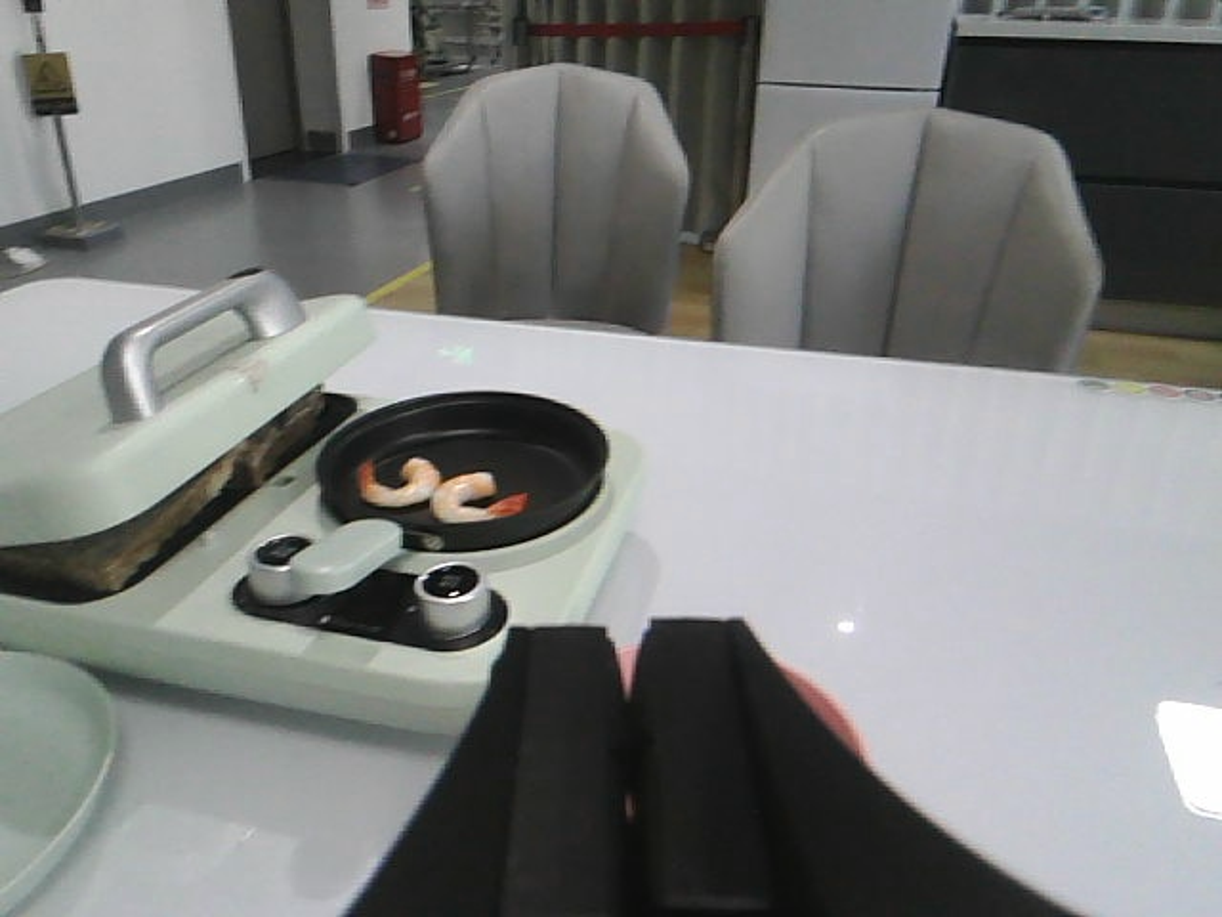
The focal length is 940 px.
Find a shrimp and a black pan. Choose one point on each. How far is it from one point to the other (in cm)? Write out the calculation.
Shrimp: at (422, 476), depth ≈ 53.7 cm
Black pan: at (545, 449), depth ≈ 58.8 cm
Offset across the image ≈ 6.8 cm
Depth offset = 58.8 − 53.7 = 5.1 cm
Total distance = √(offset across the image² + depth offset²) = √(6.8² + 5.1²) = 8.5 cm
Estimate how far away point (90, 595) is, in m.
0.44
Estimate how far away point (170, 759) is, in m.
0.43
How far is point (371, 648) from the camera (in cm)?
41.1
